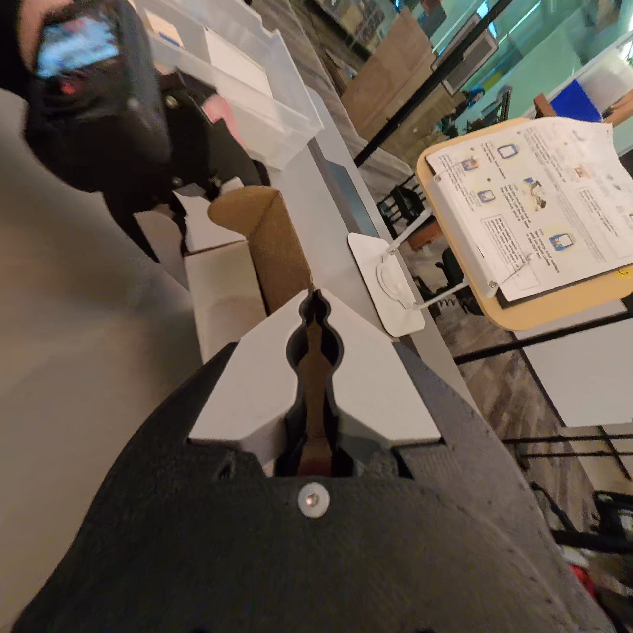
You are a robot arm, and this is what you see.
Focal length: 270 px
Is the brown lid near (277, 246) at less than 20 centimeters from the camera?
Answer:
yes
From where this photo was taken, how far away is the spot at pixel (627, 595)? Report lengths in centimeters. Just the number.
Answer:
171.9
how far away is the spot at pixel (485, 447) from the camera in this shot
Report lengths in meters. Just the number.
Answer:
0.062
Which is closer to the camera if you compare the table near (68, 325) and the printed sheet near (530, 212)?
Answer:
table
